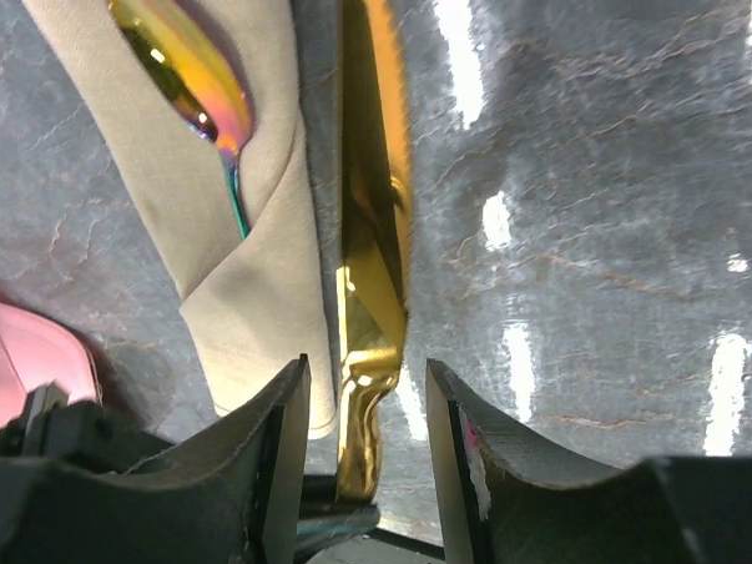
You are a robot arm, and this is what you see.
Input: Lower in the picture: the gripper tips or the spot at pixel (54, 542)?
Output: The spot at pixel (54, 542).
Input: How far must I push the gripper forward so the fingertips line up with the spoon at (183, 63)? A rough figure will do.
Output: Roughly 8 centimeters.
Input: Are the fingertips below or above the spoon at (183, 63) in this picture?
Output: Below.
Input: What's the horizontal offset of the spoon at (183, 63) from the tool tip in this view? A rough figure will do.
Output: Left: 6 centimeters.
